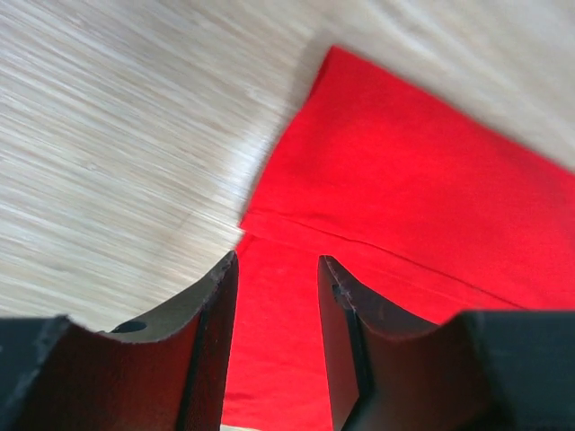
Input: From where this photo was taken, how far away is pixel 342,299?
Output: 9.4cm.
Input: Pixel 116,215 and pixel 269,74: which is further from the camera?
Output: Pixel 116,215.
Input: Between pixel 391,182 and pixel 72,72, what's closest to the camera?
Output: Pixel 72,72.
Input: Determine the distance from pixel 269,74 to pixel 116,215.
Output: 13.0cm.
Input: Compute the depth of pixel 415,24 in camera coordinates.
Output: 17.6cm.
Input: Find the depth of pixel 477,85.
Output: 19.4cm.
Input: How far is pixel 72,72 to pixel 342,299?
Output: 17.9cm.
